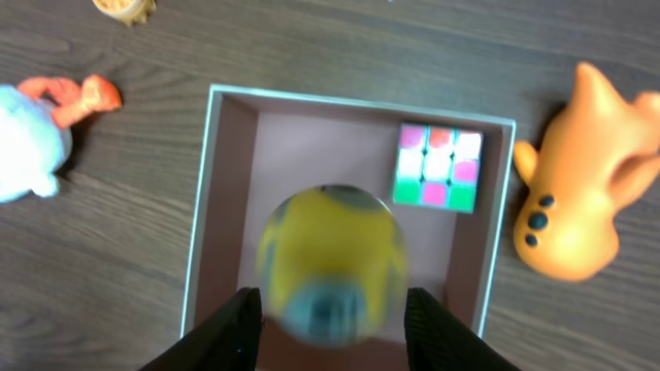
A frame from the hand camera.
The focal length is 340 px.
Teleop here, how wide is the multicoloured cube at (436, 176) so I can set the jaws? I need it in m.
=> 0.055
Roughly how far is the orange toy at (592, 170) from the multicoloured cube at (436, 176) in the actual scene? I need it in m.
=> 0.099
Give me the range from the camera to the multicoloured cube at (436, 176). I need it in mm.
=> 234
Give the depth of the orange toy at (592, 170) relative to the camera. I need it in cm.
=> 21.7
